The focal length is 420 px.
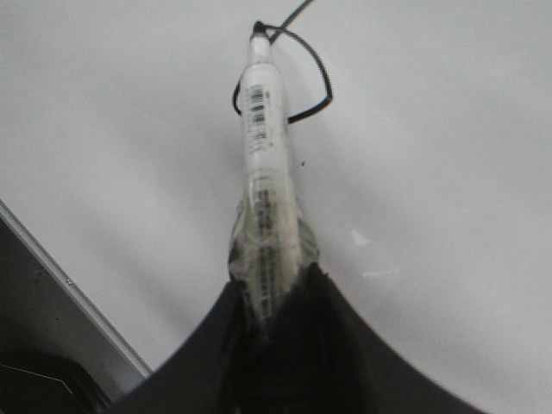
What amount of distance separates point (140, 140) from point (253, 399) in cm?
17.3

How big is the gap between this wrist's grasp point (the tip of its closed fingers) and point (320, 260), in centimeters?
6.7

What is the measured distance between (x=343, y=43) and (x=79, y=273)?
25.5 cm

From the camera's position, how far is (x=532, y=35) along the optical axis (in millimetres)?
114

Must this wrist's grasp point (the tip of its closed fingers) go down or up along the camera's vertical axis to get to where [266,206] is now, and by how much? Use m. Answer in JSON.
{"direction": "up", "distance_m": 0.029}

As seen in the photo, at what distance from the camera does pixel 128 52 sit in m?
0.20

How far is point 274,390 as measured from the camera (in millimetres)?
77

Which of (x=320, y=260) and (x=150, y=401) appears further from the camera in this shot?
(x=320, y=260)

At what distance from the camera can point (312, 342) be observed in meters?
0.08

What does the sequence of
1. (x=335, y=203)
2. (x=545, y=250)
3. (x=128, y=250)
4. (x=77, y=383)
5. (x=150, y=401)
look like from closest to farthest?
(x=150, y=401)
(x=545, y=250)
(x=335, y=203)
(x=128, y=250)
(x=77, y=383)

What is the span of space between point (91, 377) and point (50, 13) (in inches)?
35.79

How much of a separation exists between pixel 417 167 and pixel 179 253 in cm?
13.9

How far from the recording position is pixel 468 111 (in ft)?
0.42

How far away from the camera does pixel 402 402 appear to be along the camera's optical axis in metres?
0.06

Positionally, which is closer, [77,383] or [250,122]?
[250,122]

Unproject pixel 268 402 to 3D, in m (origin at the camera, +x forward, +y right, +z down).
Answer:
(0.063, -0.001, 0.030)

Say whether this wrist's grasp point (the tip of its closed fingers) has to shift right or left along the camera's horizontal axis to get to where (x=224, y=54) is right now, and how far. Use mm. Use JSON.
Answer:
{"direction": "left", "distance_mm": 22}

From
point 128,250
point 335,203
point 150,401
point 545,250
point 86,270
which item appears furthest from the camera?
point 86,270

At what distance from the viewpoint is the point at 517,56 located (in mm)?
117

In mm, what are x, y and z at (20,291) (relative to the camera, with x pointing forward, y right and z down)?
(982, -579, 217)

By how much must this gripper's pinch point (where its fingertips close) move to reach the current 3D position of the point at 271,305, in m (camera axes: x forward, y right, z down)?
(-0.020, -0.003, -0.007)

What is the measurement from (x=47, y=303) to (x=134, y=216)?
887mm

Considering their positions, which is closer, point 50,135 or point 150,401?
point 150,401

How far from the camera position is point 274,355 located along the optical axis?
0.270 feet

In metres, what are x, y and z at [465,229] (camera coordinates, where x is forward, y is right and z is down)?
(0.142, 0.064, 0.011)

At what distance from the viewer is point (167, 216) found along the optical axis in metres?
0.23
